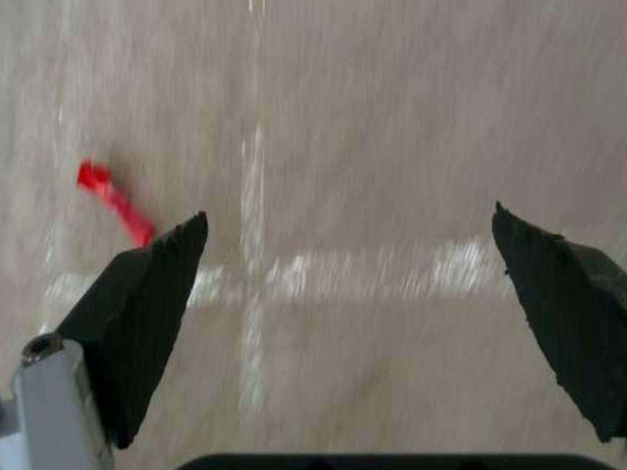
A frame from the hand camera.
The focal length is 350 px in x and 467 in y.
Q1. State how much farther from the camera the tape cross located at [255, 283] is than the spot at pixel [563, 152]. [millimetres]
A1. 182

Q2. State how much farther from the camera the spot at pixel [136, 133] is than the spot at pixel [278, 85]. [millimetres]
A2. 174

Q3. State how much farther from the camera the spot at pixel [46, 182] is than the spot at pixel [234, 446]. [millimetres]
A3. 374

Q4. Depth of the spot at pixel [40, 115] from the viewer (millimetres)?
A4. 923

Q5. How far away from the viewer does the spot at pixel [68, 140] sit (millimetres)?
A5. 838

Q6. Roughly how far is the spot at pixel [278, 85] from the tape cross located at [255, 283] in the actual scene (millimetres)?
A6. 224

